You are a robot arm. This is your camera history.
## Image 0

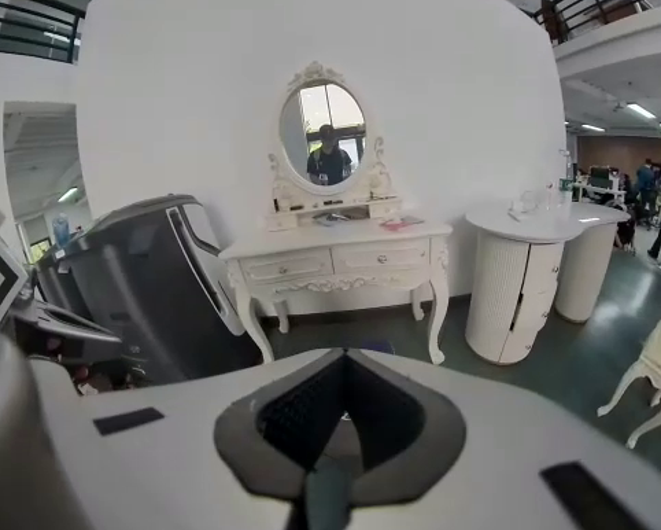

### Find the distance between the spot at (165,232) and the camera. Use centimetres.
73.0

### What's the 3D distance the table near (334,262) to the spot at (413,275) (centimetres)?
33.2

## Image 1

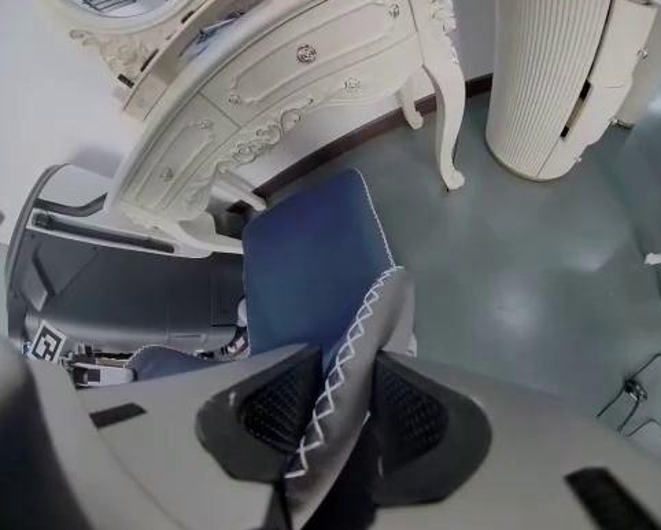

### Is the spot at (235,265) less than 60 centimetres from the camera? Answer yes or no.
No

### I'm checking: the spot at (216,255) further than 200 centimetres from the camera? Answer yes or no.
No

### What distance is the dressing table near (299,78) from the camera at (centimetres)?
29.7

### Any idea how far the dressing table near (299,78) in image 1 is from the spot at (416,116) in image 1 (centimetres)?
73.4

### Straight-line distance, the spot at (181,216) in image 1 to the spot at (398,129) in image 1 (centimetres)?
101.3

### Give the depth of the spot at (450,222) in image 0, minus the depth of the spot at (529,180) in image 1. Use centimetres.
52.6

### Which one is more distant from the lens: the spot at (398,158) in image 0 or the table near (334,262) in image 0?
spot at (398,158) in image 0

